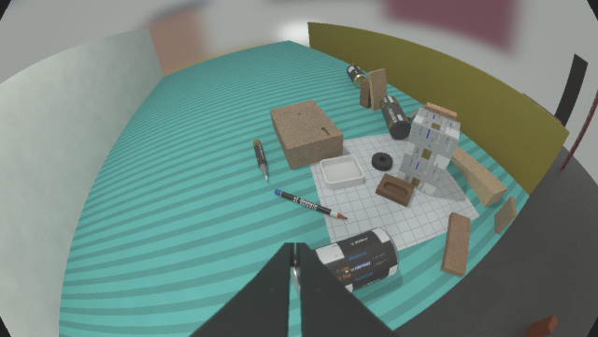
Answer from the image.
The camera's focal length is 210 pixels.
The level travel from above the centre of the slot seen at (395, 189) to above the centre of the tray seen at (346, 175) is 4.1 inches.
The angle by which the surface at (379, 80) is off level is 79 deg.
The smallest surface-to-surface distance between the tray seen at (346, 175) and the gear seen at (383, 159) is 1.2 inches.
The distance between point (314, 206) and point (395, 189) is 5.8 inches.
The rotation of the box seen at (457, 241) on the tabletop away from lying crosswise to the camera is 58 deg.
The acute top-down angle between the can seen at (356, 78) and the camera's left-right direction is 90 deg.
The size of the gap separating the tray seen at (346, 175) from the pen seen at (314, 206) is 1.6 inches.
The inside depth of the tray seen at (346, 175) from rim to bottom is 0.5 inches.
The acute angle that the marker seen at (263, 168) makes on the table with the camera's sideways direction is 72 deg.
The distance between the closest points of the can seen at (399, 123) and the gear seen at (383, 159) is 2.6 inches.
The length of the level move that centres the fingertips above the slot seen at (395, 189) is 8.5 inches.
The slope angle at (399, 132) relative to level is 90 deg.
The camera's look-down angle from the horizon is 44 deg.
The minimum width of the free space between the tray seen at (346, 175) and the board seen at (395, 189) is 1.2 inches.
